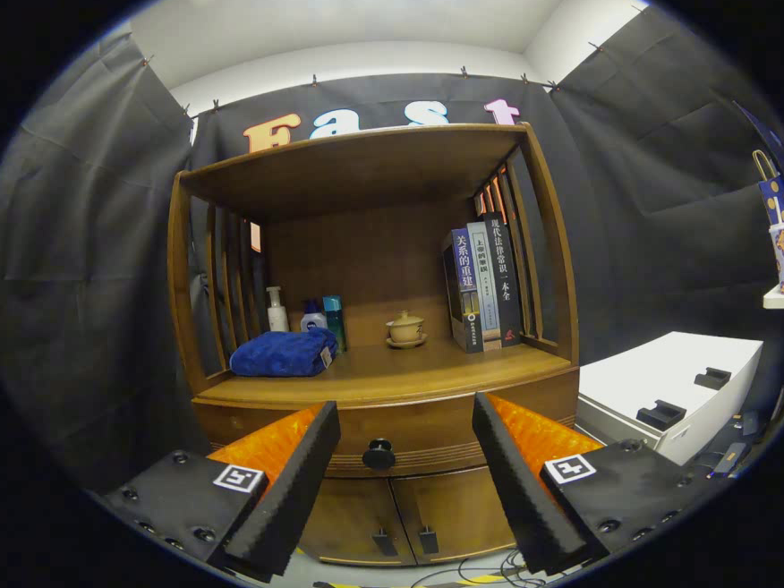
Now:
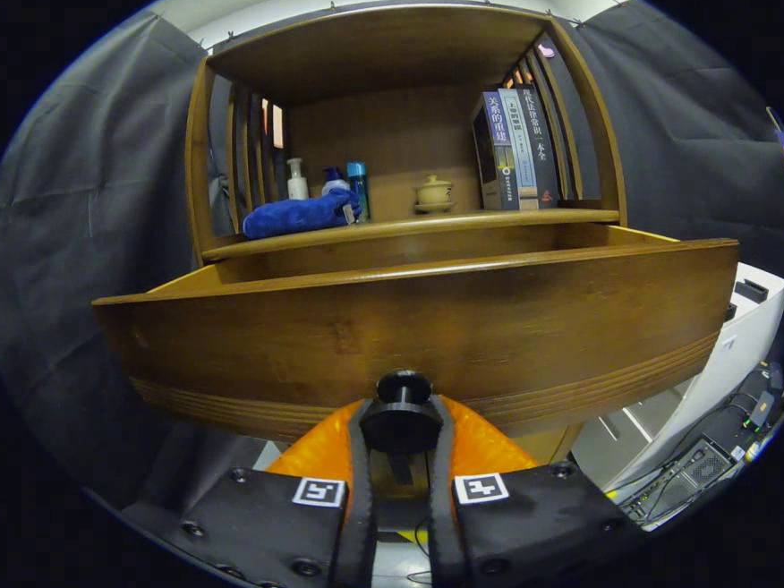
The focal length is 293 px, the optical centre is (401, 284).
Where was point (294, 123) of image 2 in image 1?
[271, 242]
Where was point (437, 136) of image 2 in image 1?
[409, 260]
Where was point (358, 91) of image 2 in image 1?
[333, 212]
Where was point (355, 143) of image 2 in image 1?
[331, 265]
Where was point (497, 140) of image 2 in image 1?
[463, 285]
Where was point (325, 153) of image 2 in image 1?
[302, 274]
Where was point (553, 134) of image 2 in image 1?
[517, 267]
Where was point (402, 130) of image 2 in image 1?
[375, 256]
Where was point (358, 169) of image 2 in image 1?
[334, 304]
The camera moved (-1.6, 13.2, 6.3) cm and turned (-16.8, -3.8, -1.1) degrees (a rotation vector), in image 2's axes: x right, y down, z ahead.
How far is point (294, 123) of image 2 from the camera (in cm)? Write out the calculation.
Match in image 1: (271, 242)
Lens distortion: too large to triangulate
Depth: about 60.1 cm
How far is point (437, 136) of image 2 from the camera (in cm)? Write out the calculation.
Match in image 1: (409, 260)
Lens distortion: too large to triangulate
Depth: about 60.4 cm
